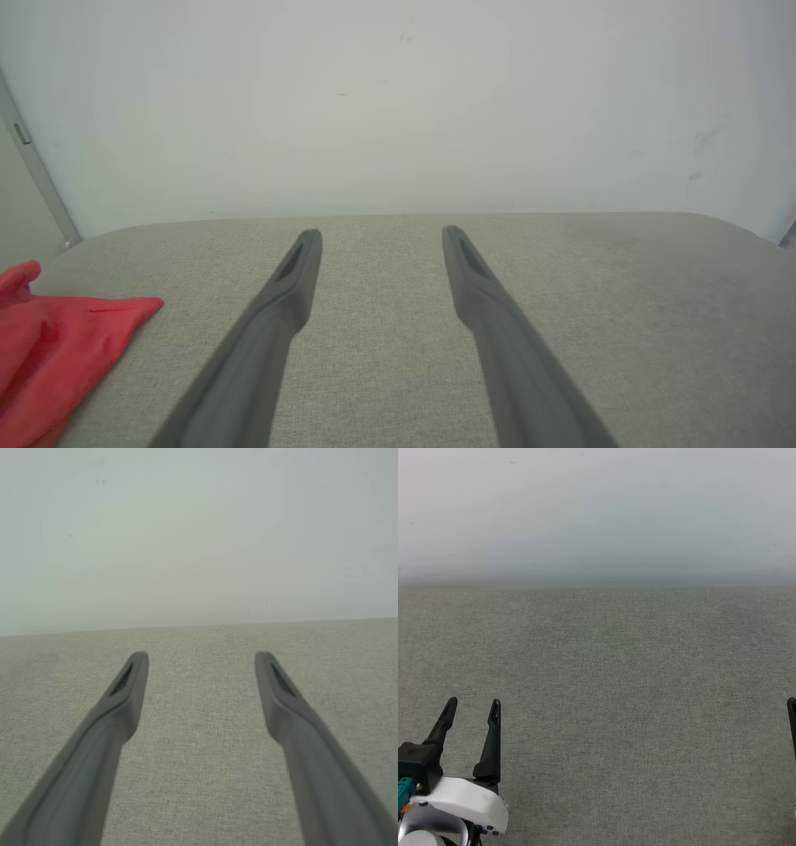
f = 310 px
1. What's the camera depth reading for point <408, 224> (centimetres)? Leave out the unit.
44.9
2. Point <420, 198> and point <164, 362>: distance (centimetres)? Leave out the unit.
49.7
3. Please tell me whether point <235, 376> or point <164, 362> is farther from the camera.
point <164, 362>
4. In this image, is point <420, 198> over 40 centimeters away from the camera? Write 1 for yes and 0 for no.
1
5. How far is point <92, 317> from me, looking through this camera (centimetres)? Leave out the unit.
25.2
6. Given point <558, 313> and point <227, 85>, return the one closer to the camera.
point <558, 313>
